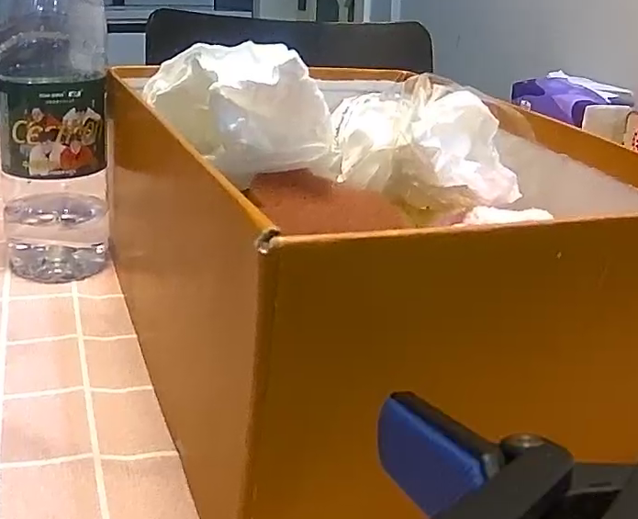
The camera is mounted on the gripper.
The camera is separated from point 381,212 by 31.5cm.
The z-distance from the camera to point 269,193 is 29.2cm.
The camera sees point 145,489 at a depth of 22.8cm.
